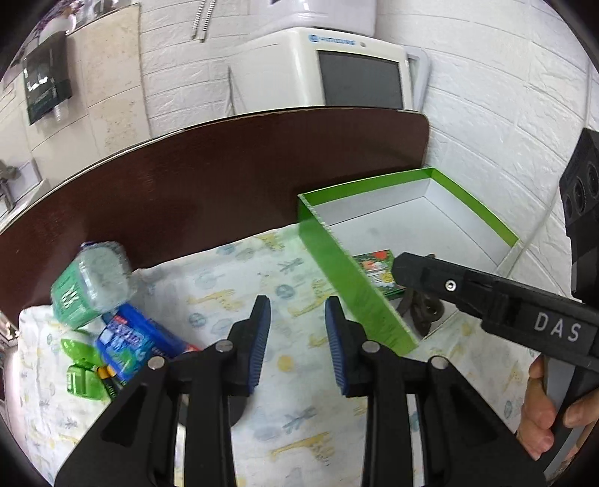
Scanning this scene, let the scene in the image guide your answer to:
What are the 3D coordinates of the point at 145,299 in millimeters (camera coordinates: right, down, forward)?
(-185, 62, 230)

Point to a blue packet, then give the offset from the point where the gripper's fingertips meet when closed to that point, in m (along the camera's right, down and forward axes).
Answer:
(131,344), offset (-0.127, 0.039, 0.000)

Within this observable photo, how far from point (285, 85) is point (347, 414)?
378 millimetres

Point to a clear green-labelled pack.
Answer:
(90, 284)

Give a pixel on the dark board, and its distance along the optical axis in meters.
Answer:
[209, 180], 0.202 meters

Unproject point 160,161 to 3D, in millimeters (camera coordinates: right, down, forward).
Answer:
(-123, -77, 169)

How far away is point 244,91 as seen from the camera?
465 millimetres

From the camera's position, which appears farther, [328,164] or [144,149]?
[328,164]

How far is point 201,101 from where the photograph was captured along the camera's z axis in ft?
1.726

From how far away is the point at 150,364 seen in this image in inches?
2.38

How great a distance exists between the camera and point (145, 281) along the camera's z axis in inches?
9.23

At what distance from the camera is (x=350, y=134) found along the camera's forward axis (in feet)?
0.730

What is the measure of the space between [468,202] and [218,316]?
1.265ft

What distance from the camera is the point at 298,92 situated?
0.742ft

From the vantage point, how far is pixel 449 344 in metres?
0.196

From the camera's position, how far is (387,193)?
31.2cm

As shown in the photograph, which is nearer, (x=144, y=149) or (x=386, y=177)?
(x=144, y=149)

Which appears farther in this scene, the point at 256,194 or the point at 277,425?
the point at 256,194

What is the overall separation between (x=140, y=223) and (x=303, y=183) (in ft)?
0.595

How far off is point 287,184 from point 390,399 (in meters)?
0.221

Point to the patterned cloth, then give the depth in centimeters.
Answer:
[239, 284], 25.2 centimeters
